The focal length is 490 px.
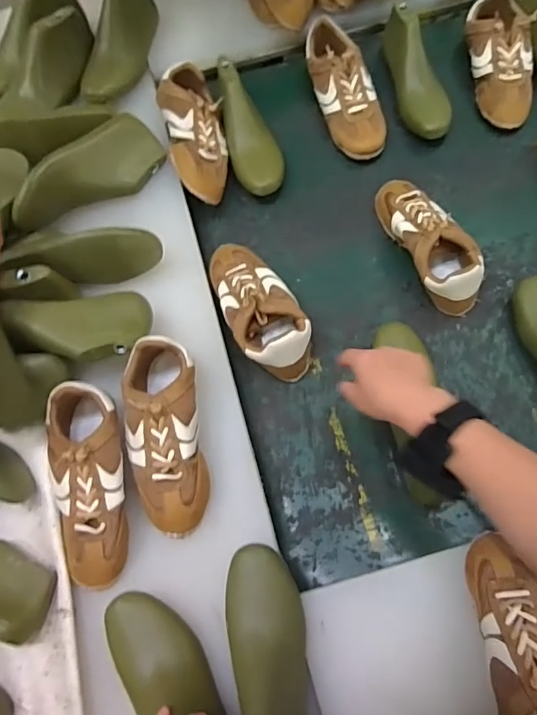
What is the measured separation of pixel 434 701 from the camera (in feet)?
1.431

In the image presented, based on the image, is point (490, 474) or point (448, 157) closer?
point (490, 474)

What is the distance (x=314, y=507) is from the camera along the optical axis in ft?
1.947

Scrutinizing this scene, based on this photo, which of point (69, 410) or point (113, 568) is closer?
point (113, 568)

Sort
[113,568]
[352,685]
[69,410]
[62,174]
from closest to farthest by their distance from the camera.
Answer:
[352,685] < [113,568] < [69,410] < [62,174]

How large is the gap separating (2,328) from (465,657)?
2.022ft

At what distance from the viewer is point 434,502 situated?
1.886 feet

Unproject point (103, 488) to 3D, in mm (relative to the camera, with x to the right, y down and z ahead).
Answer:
(-181, 146, 540)

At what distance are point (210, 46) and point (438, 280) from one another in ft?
1.896

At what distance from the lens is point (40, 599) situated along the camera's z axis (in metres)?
0.526

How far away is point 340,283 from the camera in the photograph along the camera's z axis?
72.1 cm

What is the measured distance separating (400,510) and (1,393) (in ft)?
1.626

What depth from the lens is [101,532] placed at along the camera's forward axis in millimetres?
538

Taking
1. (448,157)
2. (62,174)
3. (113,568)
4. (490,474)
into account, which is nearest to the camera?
(490,474)

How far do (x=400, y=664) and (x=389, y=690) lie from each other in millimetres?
27

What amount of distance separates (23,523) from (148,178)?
50.9 cm

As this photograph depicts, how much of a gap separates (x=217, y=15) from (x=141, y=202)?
39.5 cm

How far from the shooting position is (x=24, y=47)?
841 mm

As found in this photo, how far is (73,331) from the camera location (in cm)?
59.8

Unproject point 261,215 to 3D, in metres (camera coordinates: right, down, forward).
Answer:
(-0.008, -0.218, 0.796)

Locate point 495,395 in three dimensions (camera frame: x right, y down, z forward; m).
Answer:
(0.296, 0.051, 0.619)

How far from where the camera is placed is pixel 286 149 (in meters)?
0.859

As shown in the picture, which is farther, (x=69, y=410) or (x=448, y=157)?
(x=448, y=157)
